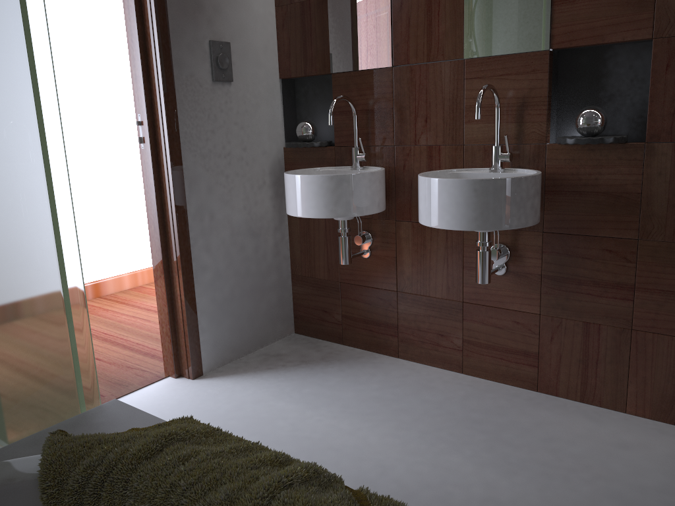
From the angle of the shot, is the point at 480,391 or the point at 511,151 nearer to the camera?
the point at 511,151

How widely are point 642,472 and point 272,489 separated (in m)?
1.37

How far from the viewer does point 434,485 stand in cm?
173

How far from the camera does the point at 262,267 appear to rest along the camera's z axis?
2794 mm

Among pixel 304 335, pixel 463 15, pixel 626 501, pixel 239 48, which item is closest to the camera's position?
pixel 626 501

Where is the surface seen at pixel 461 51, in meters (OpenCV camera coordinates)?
(0.46, -0.76, 2.19)

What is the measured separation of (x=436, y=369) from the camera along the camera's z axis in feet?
8.27

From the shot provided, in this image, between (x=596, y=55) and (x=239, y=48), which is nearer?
(x=596, y=55)

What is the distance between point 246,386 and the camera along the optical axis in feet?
8.00

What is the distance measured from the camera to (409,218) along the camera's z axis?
8.12 ft

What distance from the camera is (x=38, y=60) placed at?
1.16 metres

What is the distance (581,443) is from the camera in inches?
75.3

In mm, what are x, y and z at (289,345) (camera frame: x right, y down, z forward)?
(-238, 455, 2872)

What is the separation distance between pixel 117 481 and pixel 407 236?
5.70 ft

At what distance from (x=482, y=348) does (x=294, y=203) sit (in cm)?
96

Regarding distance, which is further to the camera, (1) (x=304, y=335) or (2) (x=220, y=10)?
(1) (x=304, y=335)

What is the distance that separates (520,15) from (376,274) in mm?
1196

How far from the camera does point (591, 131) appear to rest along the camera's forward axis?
6.32 ft

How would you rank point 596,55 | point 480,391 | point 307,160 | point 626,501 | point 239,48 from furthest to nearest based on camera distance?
point 307,160
point 239,48
point 480,391
point 596,55
point 626,501

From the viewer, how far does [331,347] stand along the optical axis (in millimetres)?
2824

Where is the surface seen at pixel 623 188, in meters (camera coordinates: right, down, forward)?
(0.95, -0.21, 1.95)

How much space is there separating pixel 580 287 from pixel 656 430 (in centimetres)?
53

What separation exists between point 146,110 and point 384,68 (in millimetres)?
970
